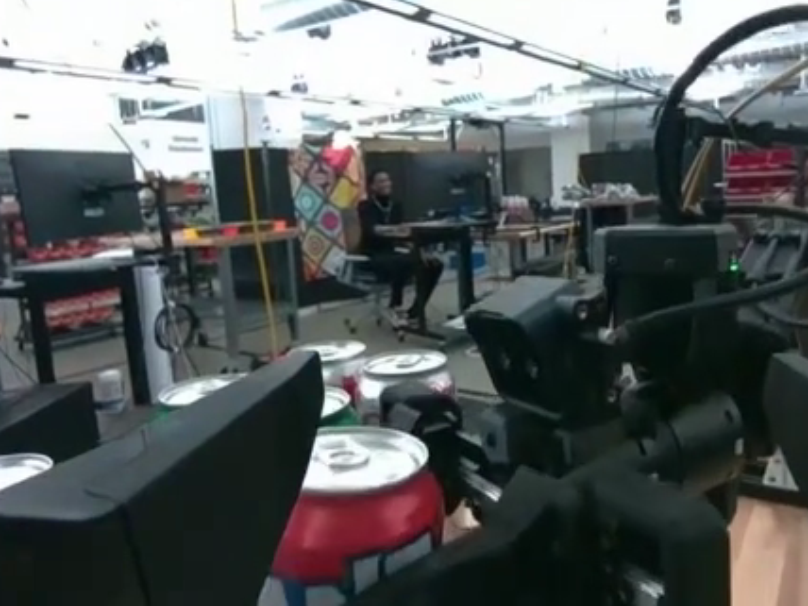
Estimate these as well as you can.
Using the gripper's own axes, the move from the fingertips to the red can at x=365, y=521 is 0.046 m to the left, 0.072 m down and 0.044 m forward.
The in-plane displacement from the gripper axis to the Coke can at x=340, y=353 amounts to 0.114 m to the left and 0.141 m down.
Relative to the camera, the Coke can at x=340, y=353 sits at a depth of 0.421 m.
